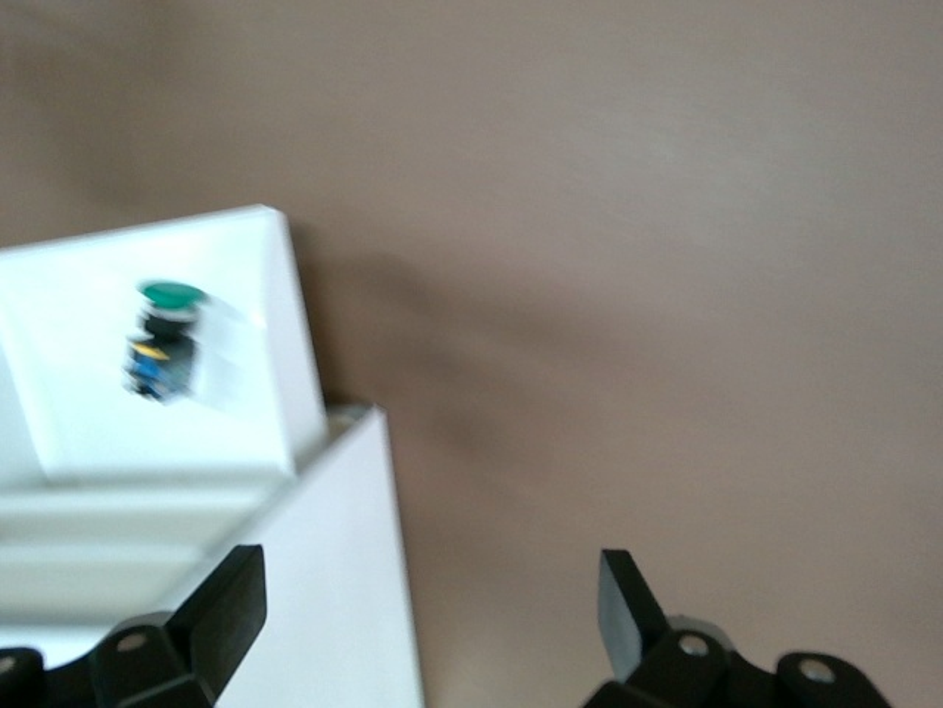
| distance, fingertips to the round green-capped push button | 32.5 cm |
